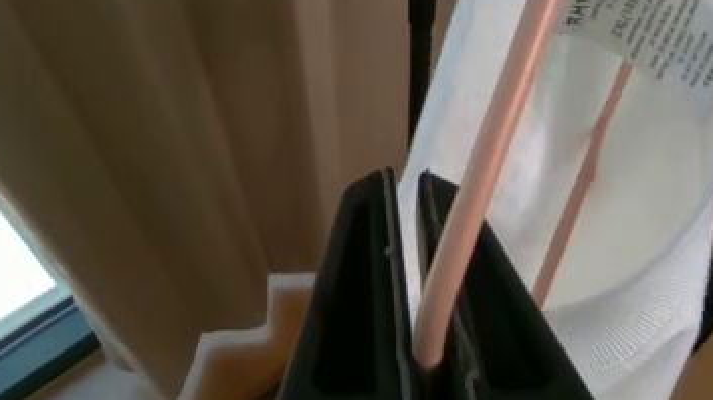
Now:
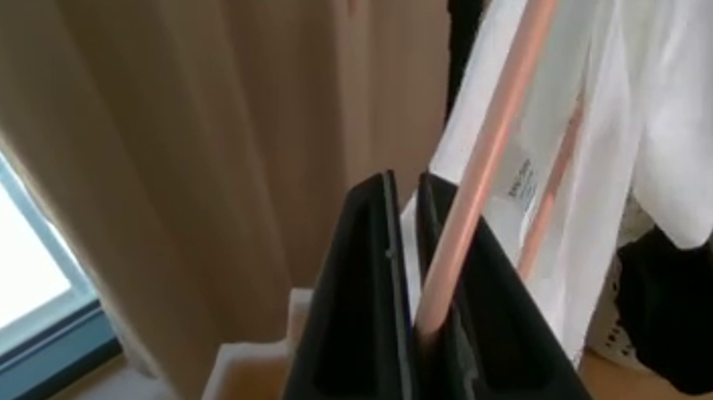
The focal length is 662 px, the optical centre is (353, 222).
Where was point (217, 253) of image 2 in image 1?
[189, 242]
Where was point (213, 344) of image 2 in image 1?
[192, 334]
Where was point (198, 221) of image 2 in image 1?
[168, 210]
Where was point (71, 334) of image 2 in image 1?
[50, 329]
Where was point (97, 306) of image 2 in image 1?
[72, 301]
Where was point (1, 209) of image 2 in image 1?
out of view
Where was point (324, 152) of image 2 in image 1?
[293, 135]
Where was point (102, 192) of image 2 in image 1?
[65, 185]
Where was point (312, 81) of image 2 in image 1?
[275, 63]
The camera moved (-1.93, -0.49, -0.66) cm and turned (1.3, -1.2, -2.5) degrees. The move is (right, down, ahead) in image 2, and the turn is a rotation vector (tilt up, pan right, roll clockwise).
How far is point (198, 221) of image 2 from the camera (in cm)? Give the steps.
Match in image 1: (168, 210)
Lens distortion: small
Without the rotation = (168, 210) rotated by (-1.3, 1.2, 2.5) degrees = (183, 217)
Shift in x = 183 - 198 = -15 px
Pixels from centre = 183 - 353 = -170 px
Depth = (focal length * move right - pixels from centre * move ahead) / shift = (662 * (-1.93) - (-170) * (-0.66)) / (-15) = (-1277.66 - 112.2) / (-15) = -1389.86 / (-15) = 92.7 cm
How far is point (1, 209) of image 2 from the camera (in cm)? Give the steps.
Match in image 1: out of view, so can't triangulate
Estimated depth: about 106.7 cm
